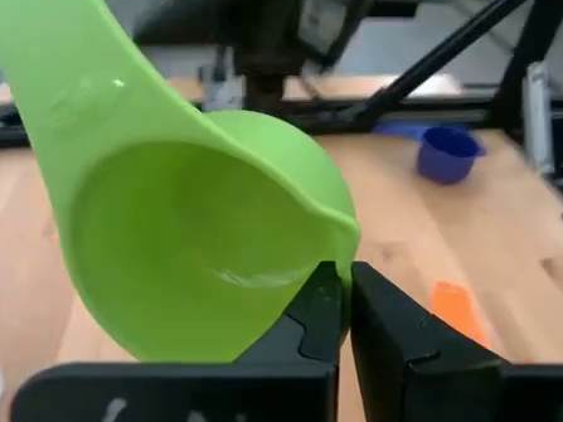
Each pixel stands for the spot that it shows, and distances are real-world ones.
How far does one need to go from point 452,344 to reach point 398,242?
38.6cm

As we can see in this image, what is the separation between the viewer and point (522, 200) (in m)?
0.492

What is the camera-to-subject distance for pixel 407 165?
1.753 feet

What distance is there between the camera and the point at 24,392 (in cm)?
3.6

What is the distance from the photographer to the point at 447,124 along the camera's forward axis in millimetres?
594

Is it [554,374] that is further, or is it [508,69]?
[508,69]

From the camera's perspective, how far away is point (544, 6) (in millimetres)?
492

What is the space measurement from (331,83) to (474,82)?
2.328m

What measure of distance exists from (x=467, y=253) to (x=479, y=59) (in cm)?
293.3

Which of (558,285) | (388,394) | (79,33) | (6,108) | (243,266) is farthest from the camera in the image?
(6,108)

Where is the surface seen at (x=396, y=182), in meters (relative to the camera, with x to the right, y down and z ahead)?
(0.145, -0.037, 0.509)

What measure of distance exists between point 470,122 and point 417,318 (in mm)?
610

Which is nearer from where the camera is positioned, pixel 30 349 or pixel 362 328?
pixel 362 328

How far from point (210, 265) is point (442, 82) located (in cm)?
69.7

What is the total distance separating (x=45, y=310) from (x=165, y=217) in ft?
0.965

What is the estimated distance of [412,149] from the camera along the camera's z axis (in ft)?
1.851

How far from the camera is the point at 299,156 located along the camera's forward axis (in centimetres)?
11.2

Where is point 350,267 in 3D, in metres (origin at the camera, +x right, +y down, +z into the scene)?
(0.017, 0.014, 0.101)

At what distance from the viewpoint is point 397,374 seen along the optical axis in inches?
2.46

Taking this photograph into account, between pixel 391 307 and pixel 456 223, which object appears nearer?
pixel 391 307

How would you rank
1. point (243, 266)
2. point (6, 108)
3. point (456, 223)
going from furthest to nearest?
1. point (6, 108)
2. point (456, 223)
3. point (243, 266)

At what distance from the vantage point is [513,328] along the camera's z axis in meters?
0.361

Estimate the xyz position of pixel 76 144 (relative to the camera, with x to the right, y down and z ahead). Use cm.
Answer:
(-4.8, -1.5, 9.8)
